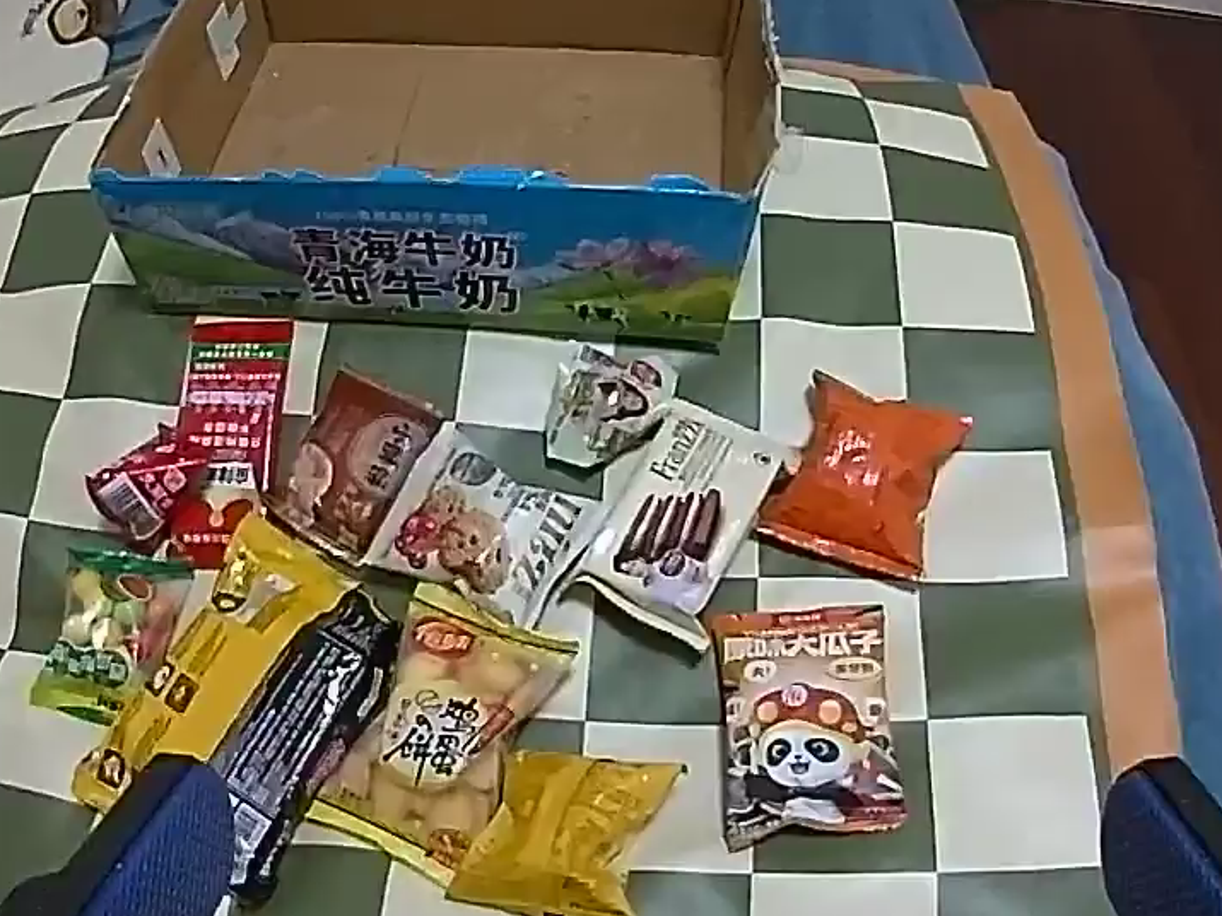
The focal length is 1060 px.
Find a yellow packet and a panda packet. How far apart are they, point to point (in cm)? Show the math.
Yellow packet: pixel (571, 810), depth ≈ 42.0 cm
Panda packet: pixel (809, 756), depth ≈ 44.7 cm
Gap across the image ≈ 10.3 cm
Depth gap = 44.7 - 42.0 = 2.7 cm
Total distance = √(gap across the image² + depth gap²) = √(10.3² + 2.7²) = 10.6 cm
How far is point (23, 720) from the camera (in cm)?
45.3
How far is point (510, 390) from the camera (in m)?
0.552
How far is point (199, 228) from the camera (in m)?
0.489
